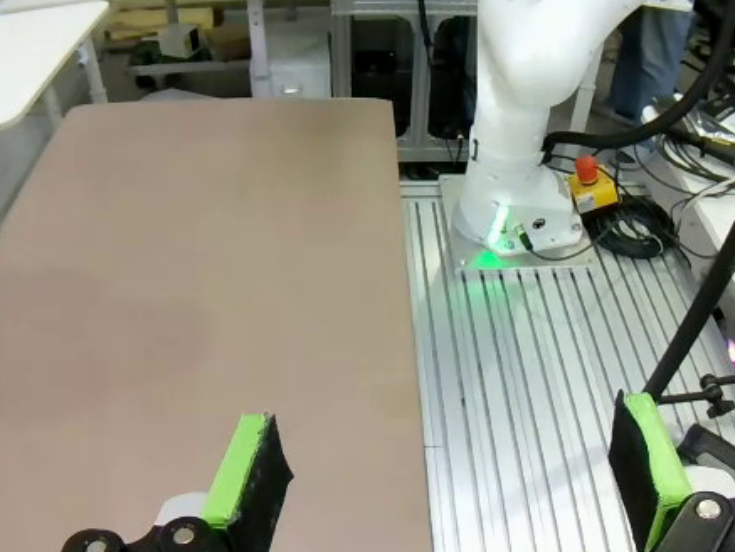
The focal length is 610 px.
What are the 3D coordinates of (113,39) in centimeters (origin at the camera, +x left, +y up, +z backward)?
(99.4, 90.1, -210.8)

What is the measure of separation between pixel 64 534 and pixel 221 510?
53.1 cm

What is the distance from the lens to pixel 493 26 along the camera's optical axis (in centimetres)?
73.2

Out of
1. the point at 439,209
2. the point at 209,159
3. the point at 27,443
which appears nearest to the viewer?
the point at 27,443

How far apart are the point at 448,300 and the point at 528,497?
330mm

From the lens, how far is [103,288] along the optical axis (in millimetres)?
729

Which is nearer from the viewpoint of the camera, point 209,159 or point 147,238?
point 147,238

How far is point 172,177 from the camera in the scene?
2.918 ft

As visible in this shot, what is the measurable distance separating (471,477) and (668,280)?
50.4 cm

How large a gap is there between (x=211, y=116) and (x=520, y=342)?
24.88 inches

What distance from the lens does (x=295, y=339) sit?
2.255 ft

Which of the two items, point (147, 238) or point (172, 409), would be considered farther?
point (147, 238)

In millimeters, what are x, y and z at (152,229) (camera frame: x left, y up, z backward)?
(298, 61, -808)

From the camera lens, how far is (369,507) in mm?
551

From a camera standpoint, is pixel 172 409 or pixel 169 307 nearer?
pixel 172 409

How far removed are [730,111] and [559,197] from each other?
0.549m

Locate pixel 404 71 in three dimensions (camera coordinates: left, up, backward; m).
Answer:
(-0.148, 0.828, -2.382)

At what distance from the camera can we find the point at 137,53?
6.794 ft

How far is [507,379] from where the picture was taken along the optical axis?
2.692ft

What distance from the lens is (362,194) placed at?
866mm

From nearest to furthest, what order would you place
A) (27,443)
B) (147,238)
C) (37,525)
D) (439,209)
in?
(37,525) → (27,443) → (147,238) → (439,209)

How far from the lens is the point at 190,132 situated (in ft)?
3.195

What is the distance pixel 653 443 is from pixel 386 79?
239.4 centimetres
